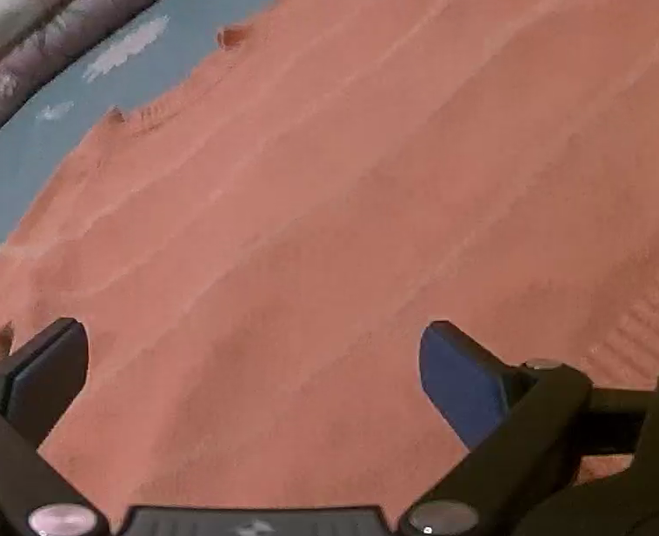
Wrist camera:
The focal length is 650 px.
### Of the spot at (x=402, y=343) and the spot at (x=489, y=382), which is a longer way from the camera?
The spot at (x=402, y=343) is more distant.

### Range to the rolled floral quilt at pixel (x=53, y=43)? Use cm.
Its depth is about 94.1 centimetres.

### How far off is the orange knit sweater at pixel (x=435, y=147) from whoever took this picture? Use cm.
31.2 centimetres from the camera.

